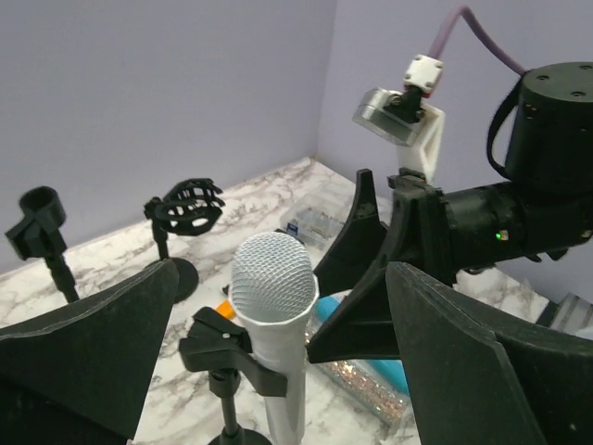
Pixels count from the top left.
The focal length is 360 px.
**Imagine the robot picked up the black clip stand at (35, 238) and placed it at the white microphone. Would it have moved the object closer to the camera or farther from the camera?**
closer

**In the photo, does the white microphone lie right or left of the black clip stand at (35, 238)?**
right

